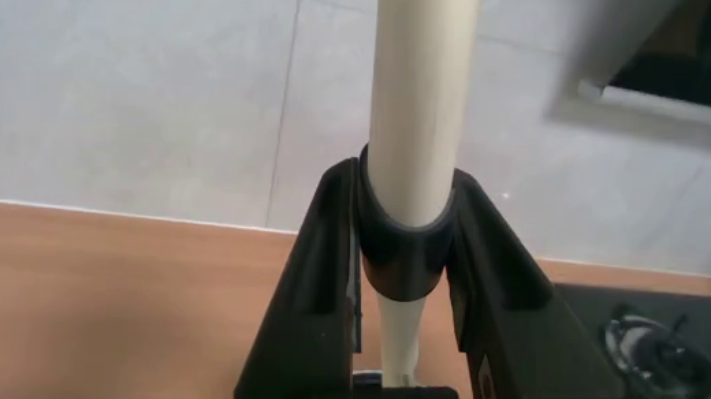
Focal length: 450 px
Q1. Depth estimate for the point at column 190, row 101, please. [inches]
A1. about 28.6 inches

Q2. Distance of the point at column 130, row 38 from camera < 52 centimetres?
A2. no

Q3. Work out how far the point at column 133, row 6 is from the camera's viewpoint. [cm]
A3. about 63.8 centimetres

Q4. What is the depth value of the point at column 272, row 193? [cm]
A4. about 84.6 centimetres

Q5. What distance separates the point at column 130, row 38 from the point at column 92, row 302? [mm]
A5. about 379 millimetres

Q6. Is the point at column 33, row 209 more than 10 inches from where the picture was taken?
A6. yes

